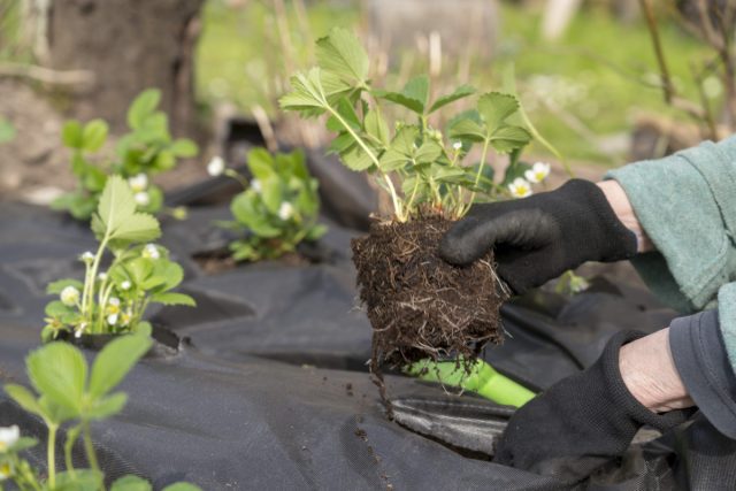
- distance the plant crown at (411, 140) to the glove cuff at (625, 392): 23.2 centimeters
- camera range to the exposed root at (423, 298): 92.1 centimeters
